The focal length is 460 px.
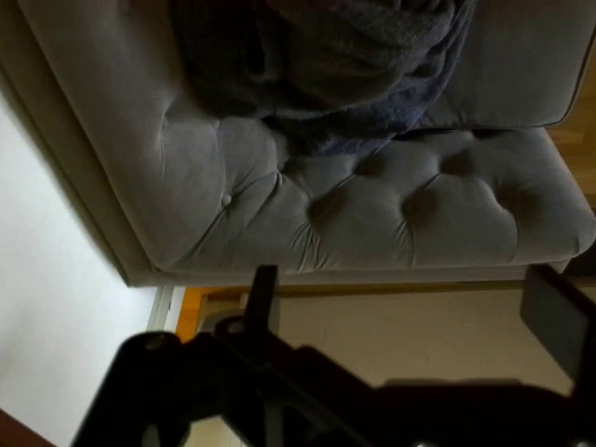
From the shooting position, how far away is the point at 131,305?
913mm

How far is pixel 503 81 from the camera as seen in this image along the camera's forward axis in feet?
2.621

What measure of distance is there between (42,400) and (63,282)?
162 millimetres

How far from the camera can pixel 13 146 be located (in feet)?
1.929

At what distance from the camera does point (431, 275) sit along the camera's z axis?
78.4 centimetres

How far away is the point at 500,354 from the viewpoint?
2085 mm

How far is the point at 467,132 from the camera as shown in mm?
893

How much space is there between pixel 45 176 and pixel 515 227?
2.394 feet

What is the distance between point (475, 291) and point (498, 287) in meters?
0.119

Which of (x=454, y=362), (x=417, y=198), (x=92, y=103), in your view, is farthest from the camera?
(x=454, y=362)

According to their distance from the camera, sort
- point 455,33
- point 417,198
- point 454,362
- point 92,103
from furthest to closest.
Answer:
1. point 454,362
2. point 417,198
3. point 455,33
4. point 92,103

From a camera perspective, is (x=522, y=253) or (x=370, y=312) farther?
(x=370, y=312)

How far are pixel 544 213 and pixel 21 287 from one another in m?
0.789

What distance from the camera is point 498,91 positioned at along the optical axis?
2.676 feet

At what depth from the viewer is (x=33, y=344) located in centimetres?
61.5

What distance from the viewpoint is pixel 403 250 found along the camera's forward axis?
759mm

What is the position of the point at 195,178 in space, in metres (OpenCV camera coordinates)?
(-0.161, -0.071, 0.729)

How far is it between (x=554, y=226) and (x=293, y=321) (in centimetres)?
174.7

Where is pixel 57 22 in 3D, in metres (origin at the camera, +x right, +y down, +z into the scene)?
(-0.256, -0.215, 0.500)

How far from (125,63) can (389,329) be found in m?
1.942

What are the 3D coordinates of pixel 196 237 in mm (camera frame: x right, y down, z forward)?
(-168, 24, 766)

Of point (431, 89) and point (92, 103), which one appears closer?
point (92, 103)

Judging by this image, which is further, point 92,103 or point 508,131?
point 508,131
